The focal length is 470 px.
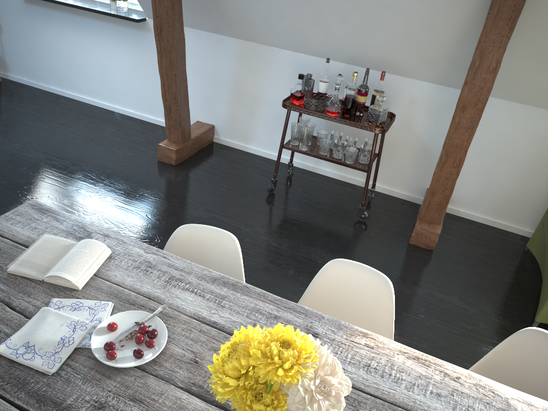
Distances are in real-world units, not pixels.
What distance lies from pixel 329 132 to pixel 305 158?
331 millimetres

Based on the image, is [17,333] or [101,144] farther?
[101,144]

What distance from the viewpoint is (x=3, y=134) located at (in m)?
4.00

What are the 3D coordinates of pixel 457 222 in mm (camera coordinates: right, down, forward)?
(1409, 130, 3649)

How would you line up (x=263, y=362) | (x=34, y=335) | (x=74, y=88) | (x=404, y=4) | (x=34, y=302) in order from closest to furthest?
(x=263, y=362) → (x=34, y=335) → (x=34, y=302) → (x=404, y=4) → (x=74, y=88)

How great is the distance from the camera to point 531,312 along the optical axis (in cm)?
285

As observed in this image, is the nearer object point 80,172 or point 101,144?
point 80,172

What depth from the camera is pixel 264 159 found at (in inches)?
165

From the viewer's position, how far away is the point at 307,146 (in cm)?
346

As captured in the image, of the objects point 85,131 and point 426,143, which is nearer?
point 426,143

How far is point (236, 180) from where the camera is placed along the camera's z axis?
12.5ft

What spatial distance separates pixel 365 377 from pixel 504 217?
9.03 ft

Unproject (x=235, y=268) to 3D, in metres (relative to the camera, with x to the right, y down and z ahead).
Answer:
(-0.15, 0.24, 1.80)

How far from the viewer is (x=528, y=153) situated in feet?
10.9

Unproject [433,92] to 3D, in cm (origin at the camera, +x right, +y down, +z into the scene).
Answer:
(115, -81, 341)

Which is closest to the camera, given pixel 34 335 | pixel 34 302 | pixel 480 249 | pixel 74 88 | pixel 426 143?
pixel 34 335

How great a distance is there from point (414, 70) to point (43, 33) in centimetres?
356

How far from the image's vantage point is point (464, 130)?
2.83 meters

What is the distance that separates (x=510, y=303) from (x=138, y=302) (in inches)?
93.4

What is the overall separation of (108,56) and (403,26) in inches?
110

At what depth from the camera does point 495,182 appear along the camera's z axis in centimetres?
352

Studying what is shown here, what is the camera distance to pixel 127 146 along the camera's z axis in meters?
4.08

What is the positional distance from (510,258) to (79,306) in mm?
2932
